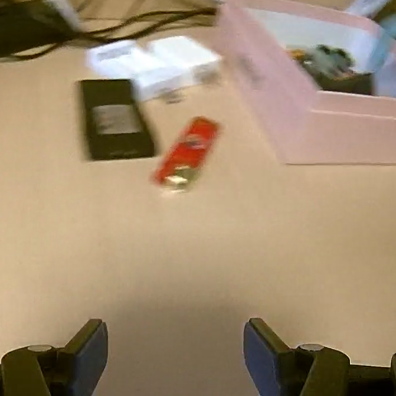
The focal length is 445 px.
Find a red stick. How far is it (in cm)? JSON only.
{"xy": [187, 153], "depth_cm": 30.9}
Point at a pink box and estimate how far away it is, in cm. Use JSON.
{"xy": [361, 114], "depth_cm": 30.9}
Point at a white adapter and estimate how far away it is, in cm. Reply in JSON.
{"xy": [161, 65], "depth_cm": 37.6}
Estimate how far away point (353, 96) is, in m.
0.29
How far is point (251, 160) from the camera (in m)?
0.33
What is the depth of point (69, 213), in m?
0.26
